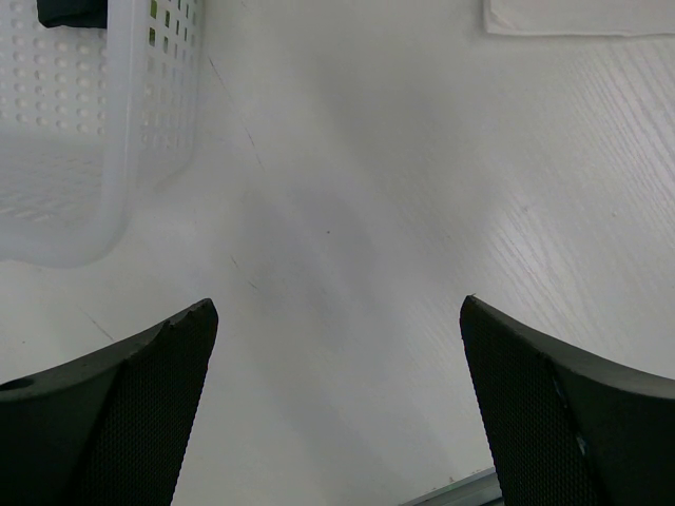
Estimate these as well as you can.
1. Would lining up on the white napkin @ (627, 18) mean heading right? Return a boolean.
True
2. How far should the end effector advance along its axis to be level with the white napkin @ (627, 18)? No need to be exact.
Close to 0.12 metres.
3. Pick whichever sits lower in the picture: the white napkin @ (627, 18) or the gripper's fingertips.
In the picture, the gripper's fingertips appear lower than the white napkin @ (627, 18).
